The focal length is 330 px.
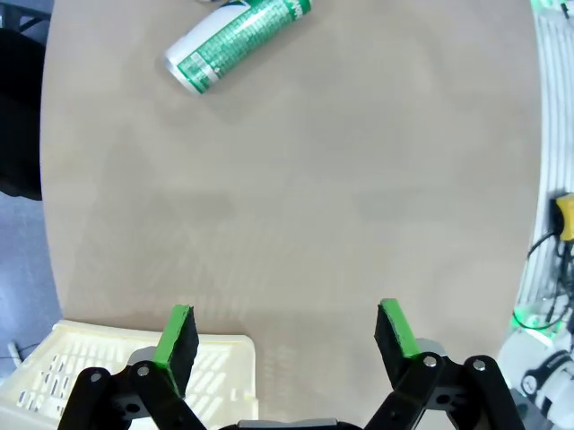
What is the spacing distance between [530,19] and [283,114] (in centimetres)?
37.0

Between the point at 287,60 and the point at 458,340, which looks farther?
the point at 458,340

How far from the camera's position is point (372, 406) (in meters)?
0.383

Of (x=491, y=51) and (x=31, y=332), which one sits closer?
(x=491, y=51)

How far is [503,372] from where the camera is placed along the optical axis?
51.5cm

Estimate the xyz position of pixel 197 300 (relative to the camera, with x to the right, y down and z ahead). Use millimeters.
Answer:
(-92, 84, 329)

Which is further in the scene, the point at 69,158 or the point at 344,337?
the point at 344,337

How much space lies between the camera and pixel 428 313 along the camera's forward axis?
1.164 ft

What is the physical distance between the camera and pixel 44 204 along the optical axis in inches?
11.50

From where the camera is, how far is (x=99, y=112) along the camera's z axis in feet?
0.910

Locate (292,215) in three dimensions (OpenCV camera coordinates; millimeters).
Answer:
(7, -6, 316)

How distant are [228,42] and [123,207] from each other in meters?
0.188

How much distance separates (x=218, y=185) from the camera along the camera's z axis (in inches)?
11.97

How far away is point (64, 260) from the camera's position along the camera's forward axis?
0.308 m

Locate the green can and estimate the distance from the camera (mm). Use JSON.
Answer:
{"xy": [236, 43], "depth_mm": 234}

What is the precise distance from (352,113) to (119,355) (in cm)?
33.9

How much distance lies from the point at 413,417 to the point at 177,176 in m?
0.284

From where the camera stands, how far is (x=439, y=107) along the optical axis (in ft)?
0.988
